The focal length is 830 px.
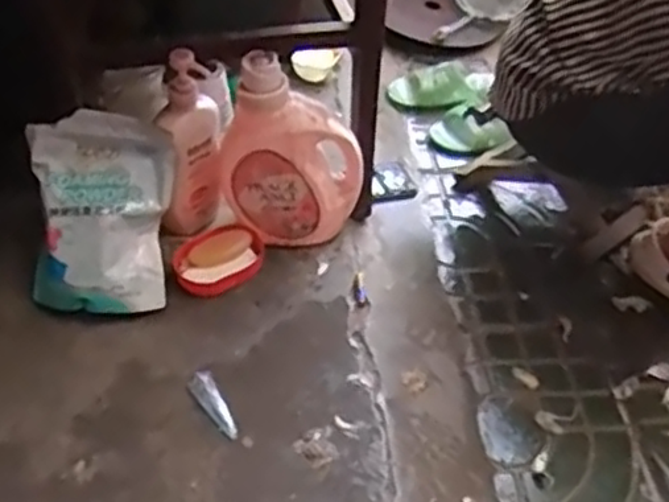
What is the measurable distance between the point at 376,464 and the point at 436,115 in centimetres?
70.0

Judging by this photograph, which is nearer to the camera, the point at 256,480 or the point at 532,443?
the point at 256,480

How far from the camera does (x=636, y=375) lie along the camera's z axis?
1.056m

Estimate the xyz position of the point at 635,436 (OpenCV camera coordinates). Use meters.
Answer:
(0.355, 0.219, 0.994)

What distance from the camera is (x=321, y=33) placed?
98.2cm

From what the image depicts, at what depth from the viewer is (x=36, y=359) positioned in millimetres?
974

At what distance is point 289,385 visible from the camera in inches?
37.45

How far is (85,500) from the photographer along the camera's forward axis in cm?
84.2

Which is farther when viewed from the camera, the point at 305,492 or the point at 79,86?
the point at 79,86

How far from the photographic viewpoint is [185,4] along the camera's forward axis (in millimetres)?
1278

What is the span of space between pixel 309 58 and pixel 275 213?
472 millimetres

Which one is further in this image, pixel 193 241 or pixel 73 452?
pixel 193 241

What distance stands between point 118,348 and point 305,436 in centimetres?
25.4

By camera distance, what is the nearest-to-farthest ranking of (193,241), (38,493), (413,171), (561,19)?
(38,493)
(561,19)
(193,241)
(413,171)

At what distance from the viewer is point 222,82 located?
1137 mm

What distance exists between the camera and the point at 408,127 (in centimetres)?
138.9

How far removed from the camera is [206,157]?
40.80 inches

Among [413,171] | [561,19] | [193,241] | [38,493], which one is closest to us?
[38,493]

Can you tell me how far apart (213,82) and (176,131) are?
0.184 m

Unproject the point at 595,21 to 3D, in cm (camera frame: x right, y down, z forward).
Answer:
(29.1, -25.5, 93.5)

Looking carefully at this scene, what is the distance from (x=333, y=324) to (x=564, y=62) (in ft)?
1.342

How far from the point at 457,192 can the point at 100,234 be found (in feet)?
1.859

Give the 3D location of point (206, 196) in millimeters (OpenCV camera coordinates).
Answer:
(-168, -72, 1077)
